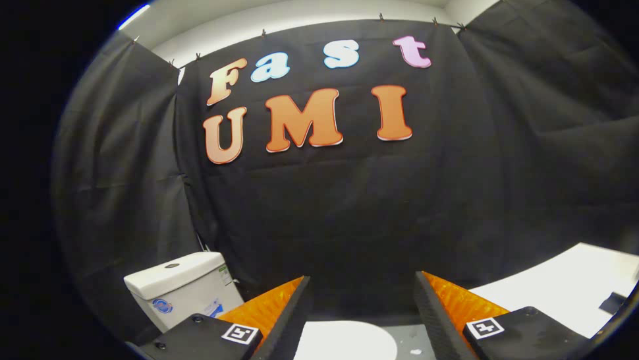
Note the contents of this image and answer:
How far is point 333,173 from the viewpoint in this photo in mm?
1010

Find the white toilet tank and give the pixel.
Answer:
[182, 286]

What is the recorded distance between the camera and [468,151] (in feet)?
2.830

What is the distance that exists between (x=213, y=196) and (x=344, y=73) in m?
1.093

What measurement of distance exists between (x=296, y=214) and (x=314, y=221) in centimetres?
9.7

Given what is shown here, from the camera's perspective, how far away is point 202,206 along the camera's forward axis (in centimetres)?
122.6

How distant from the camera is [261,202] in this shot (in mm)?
1104

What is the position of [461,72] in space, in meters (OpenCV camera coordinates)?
(0.752, -0.726, 0.881)

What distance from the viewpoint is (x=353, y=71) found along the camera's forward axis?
1025mm

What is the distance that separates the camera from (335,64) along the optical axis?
1050 millimetres

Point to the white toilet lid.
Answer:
(343, 355)

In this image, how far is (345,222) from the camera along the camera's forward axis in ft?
3.269

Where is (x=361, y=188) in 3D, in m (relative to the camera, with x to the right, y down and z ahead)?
(0.192, 0.043, 0.982)

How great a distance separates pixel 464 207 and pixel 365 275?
638mm

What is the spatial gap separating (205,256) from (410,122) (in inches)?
42.39

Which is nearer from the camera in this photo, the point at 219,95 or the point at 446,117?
the point at 446,117

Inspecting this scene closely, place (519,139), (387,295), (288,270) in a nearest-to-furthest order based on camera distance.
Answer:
(519,139)
(387,295)
(288,270)

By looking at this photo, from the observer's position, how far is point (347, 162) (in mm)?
1000

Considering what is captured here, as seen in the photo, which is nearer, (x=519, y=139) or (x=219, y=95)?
(x=519, y=139)
